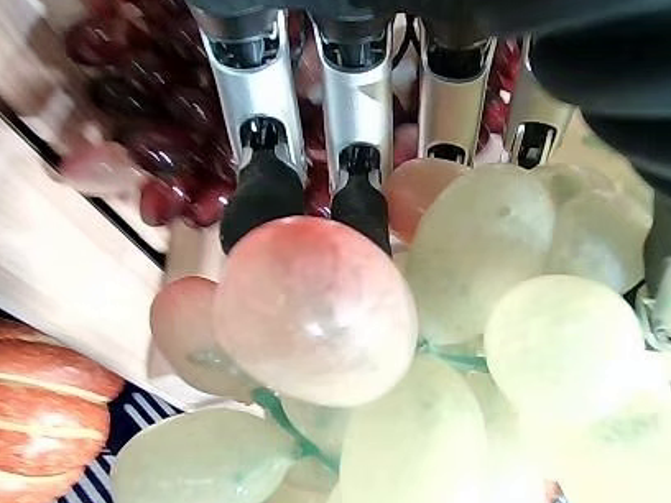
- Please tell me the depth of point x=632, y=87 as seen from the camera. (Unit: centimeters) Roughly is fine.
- around 5 cm
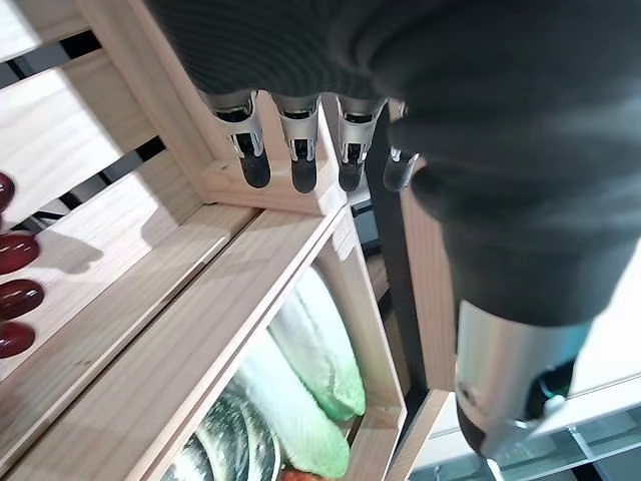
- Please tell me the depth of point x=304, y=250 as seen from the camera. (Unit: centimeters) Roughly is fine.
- around 22 cm
